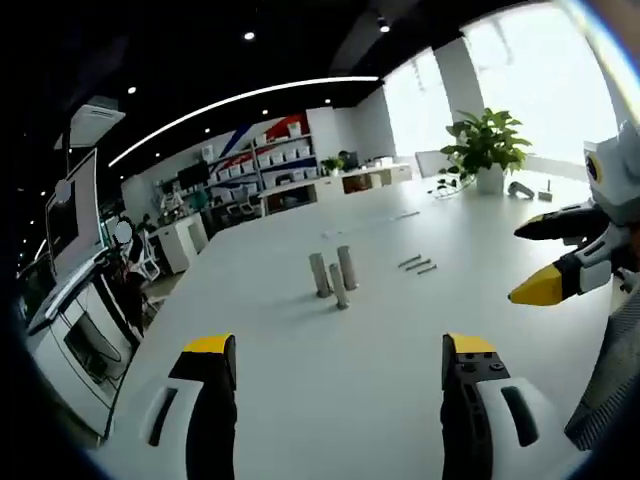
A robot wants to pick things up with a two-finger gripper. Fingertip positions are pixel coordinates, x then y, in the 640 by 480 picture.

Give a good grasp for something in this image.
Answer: [[316, 288], [361, 283]]

